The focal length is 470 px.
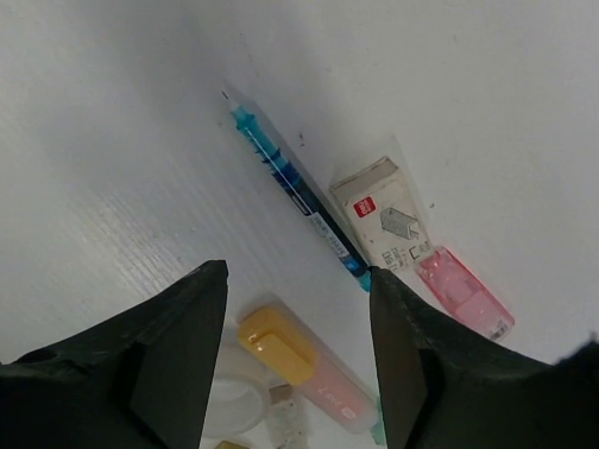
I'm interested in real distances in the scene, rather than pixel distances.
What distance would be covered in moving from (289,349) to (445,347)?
160mm

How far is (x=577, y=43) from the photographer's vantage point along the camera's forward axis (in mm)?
206

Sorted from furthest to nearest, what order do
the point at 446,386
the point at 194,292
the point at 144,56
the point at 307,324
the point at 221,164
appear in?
1. the point at 307,324
2. the point at 221,164
3. the point at 144,56
4. the point at 194,292
5. the point at 446,386

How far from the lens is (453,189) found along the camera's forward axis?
0.23 meters

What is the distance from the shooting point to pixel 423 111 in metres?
0.20

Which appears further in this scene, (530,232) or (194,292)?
(530,232)

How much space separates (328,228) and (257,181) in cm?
3.9

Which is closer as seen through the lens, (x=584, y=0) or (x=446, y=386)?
(x=446, y=386)

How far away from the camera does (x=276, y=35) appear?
174 mm

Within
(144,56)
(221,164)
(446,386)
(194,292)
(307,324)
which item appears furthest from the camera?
(307,324)

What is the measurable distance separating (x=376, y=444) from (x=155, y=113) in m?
0.26

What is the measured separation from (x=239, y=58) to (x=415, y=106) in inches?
3.08

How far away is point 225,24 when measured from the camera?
0.17m

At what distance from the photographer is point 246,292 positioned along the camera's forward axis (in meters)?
0.23

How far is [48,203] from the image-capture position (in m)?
0.18

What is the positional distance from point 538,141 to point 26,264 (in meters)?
0.24

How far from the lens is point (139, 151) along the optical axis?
183mm

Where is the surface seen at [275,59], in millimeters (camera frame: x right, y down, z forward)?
(-9, -63, 178)

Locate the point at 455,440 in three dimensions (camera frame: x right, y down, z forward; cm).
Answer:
(2.1, 3.0, 6.3)

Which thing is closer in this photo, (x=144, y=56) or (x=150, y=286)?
(x=144, y=56)

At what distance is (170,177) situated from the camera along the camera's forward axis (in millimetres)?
191

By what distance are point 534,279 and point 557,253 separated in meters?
0.02

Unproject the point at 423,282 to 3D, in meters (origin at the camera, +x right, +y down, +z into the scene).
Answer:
(0.067, 0.031, 0.251)
